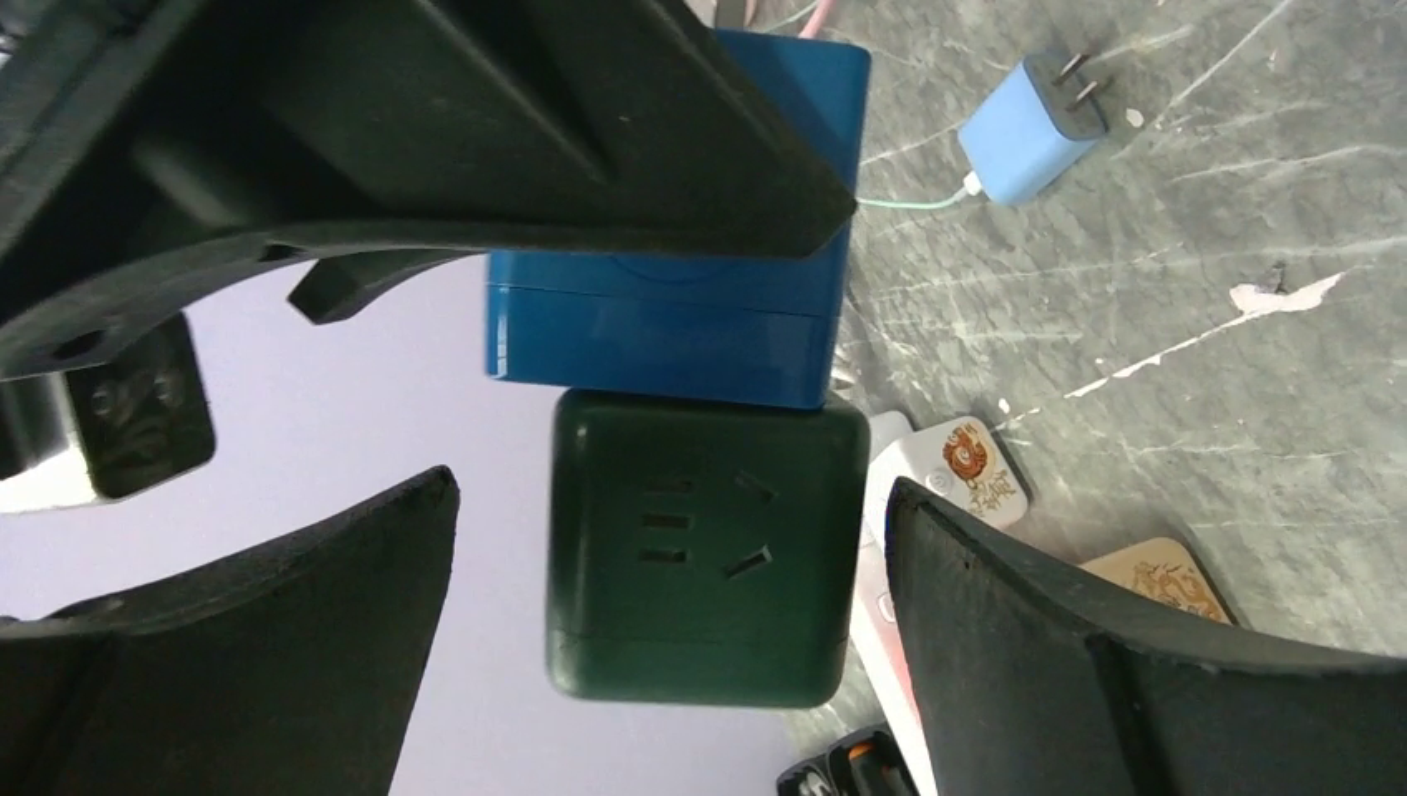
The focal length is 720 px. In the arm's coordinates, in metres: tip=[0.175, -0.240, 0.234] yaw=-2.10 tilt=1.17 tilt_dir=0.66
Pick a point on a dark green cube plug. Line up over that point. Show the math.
Dark green cube plug: pixel (705, 490)
Where the gripper would land: (1315, 318)
Error right in the image ≈ 0.022 m, ignoring height (the point only appears left of the landing spot because of the viewpoint)
Error up in the image ≈ 0.015 m, ignoring height (the point only appears below the landing spot because of the viewpoint)
Image right, in the arm's axes = (cos(yaw), sin(yaw)) = (cos(-2.10), sin(-2.10)) = (-0.505, -0.863)
Image up, in the arm's axes = (-sin(yaw), cos(yaw)) = (0.863, -0.505)
Move = error right × image right + error up × image up = 0.022 × (-0.505, -0.863) + 0.015 × (0.863, -0.505) = (0.002, -0.027) m
Goal = tip + move = (0.175, -0.240) + (0.002, -0.027) = (0.177, -0.267) m
Distance to move = √(0.002² + (-0.027)²) = 0.027 m
Already lined up (within 0.02 m)? 0.027 ≥ 0.02, so no
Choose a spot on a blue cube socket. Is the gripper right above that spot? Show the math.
Blue cube socket: pixel (705, 327)
Where the gripper would land: (1315, 318)
Error right in the image ≈ 0.013 m, ignoring height (the point only appears left of the landing spot because of the viewpoint)
Error up in the image ≈ 0.041 m
Image right, in the arm's axes = (cos(yaw), sin(yaw)) = (cos(-2.10), sin(-2.10)) = (-0.505, -0.863)
Image up, in the arm's axes = (-sin(yaw), cos(yaw)) = (0.863, -0.505)
Move = error right × image right + error up × image up = 0.013 × (-0.505, -0.863) + 0.041 × (0.863, -0.505) = (0.029, -0.032) m
Goal = tip + move = (0.175, -0.240) + (0.029, -0.032) = (0.204, -0.272) m
Distance to move = √(0.029² + (-0.032)²) = 0.043 m
Lined up (within 0.02 m)? 0.043 ≥ 0.02, so no
